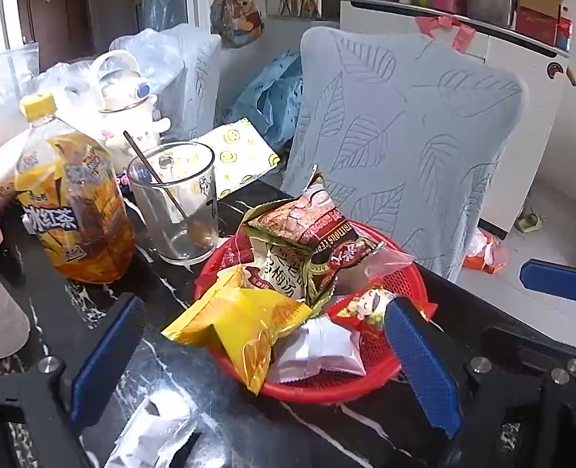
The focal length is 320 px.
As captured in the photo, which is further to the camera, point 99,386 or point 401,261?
point 401,261

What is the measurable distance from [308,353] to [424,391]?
0.131 meters

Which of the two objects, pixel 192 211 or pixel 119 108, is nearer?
pixel 192 211

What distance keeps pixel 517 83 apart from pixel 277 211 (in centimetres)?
45.4

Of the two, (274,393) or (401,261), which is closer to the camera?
(274,393)

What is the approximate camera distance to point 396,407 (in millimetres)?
220

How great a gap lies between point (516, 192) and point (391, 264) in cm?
149.1

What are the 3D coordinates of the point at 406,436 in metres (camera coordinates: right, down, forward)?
(0.094, 0.158, 0.201)

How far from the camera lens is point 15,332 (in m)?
0.218

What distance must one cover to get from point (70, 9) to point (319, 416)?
401.5 centimetres

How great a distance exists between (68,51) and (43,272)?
368.0 centimetres

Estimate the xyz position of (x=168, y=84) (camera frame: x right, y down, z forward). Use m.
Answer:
(-0.227, -0.286, 0.537)

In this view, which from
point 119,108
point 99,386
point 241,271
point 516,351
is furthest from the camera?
point 119,108

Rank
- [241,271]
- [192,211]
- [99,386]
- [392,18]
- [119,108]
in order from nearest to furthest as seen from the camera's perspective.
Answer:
[99,386], [241,271], [192,211], [119,108], [392,18]

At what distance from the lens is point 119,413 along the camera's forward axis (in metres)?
0.202

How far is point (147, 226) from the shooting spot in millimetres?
297

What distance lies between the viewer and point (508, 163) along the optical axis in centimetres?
124.3

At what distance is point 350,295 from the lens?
234mm

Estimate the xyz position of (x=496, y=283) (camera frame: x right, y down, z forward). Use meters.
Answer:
(0.966, 0.246, 1.244)

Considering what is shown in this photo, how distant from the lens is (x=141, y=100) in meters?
0.390

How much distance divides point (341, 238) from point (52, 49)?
12.710ft

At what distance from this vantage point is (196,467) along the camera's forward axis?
180mm

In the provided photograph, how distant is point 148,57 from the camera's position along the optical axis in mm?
500
